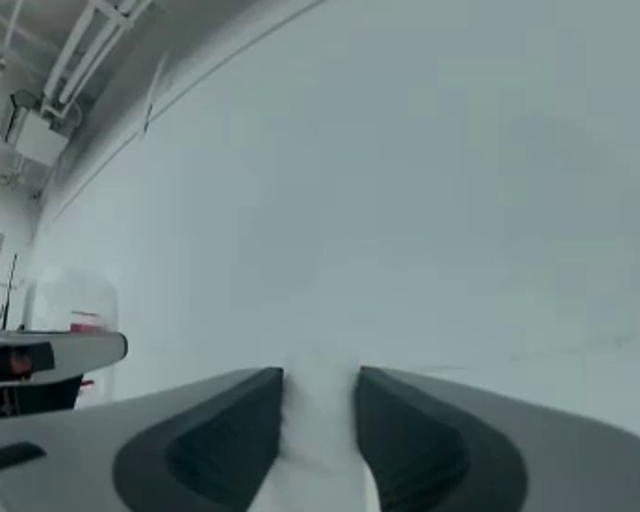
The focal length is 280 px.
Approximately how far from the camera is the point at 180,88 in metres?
0.935

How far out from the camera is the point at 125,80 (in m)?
1.582

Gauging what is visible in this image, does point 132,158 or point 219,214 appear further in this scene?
point 132,158

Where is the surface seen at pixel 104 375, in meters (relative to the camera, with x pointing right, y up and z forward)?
(-0.725, -0.419, 0.783)

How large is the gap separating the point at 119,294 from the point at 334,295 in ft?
2.672

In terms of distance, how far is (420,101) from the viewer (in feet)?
1.395

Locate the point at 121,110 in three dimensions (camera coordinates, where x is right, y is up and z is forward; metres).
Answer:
(-1.243, 0.885, 1.388)

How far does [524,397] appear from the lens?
0.285m

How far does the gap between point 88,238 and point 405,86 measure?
1.519m

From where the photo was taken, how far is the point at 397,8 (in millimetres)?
483

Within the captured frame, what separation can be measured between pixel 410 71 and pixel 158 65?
1.544m

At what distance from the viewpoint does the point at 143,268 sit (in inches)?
30.52

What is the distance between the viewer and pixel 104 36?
985mm

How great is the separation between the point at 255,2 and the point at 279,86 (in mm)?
738

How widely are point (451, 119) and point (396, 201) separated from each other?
164 mm

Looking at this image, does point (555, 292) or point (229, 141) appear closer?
point (555, 292)

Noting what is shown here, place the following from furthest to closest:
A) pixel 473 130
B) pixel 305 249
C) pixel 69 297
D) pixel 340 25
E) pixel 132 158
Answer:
pixel 132 158, pixel 69 297, pixel 340 25, pixel 305 249, pixel 473 130

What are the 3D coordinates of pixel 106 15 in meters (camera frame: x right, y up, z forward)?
(-1.054, 1.149, 0.878)

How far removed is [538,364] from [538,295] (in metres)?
0.085

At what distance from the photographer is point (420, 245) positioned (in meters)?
0.390

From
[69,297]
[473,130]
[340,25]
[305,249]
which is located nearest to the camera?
[473,130]

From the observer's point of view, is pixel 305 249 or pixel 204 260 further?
pixel 204 260

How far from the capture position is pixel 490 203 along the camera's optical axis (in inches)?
13.66
